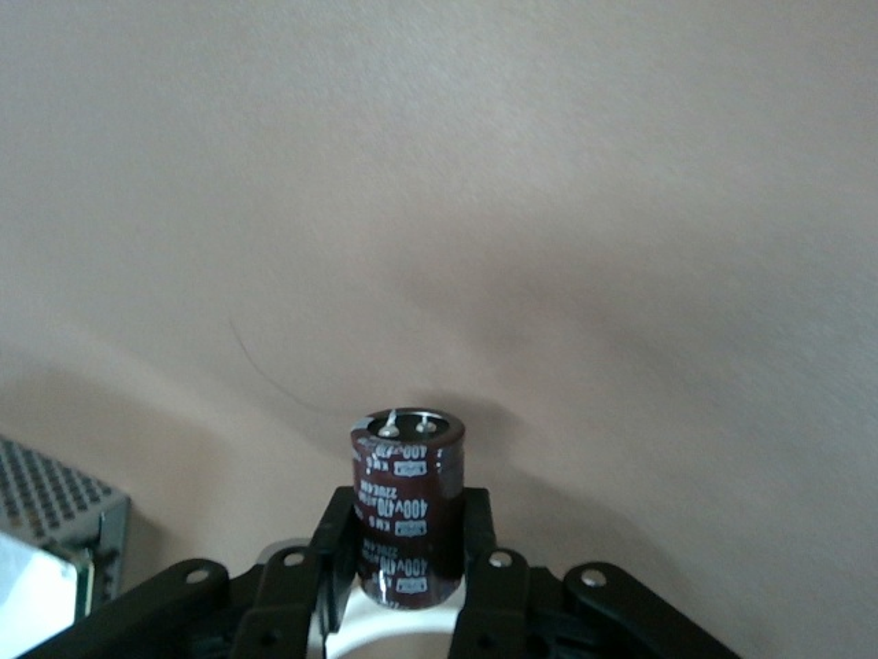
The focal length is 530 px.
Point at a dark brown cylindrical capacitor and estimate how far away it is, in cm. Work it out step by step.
Position in the image: (406, 446)
Opposite edges: (408, 408), (408, 608)
Size in pixels = 608 - 408 = 200 px
True size: about 5.3 cm
Depth = focal length * true size / size in pixels = 530 * 5.3 / 200 = 14.0 cm
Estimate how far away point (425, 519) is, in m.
0.135
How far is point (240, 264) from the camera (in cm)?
18.3
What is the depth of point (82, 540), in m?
0.200
